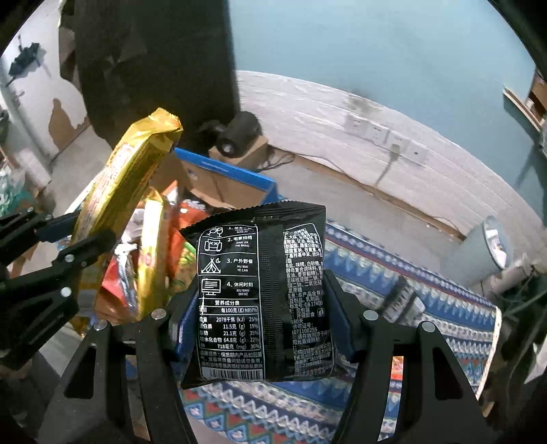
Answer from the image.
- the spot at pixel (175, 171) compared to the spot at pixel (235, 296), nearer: spot at pixel (235, 296)
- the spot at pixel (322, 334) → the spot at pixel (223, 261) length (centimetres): 6
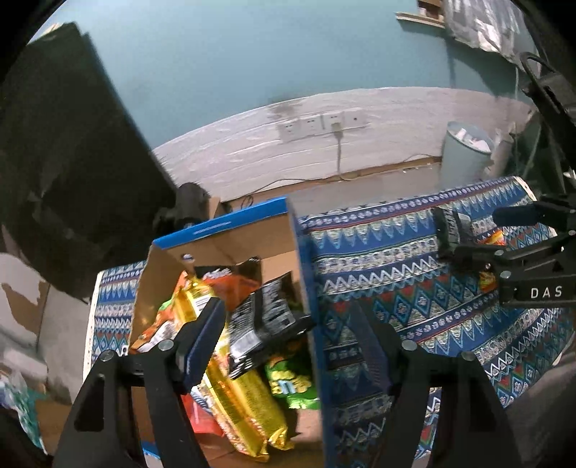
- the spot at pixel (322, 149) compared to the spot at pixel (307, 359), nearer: spot at pixel (307, 359)
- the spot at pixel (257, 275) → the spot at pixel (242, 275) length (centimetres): 4
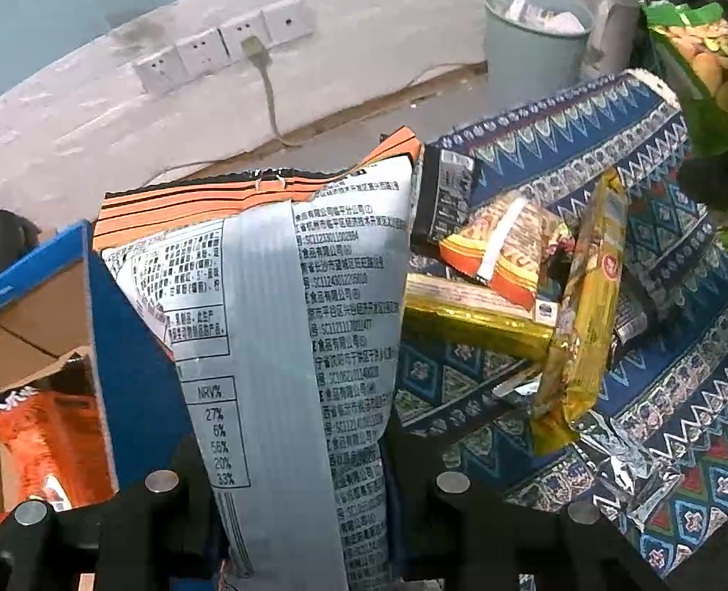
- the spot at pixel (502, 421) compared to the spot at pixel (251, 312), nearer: spot at pixel (251, 312)
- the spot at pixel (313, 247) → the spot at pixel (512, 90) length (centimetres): 95
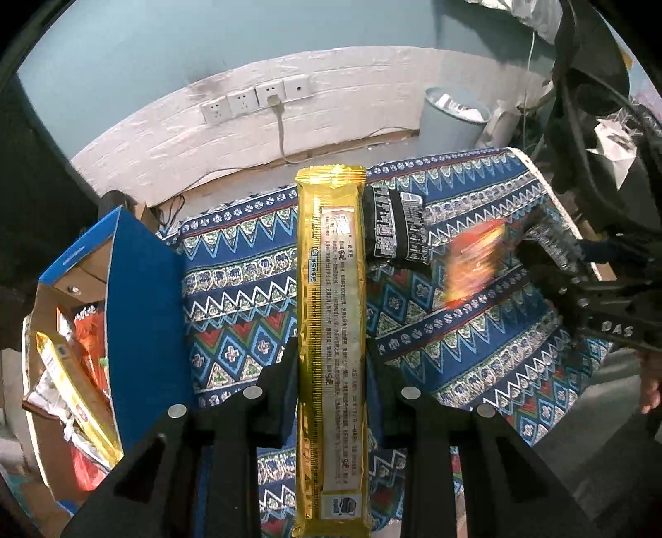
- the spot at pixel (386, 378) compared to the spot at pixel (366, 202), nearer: spot at pixel (386, 378)
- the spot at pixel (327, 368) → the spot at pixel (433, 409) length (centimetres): 5
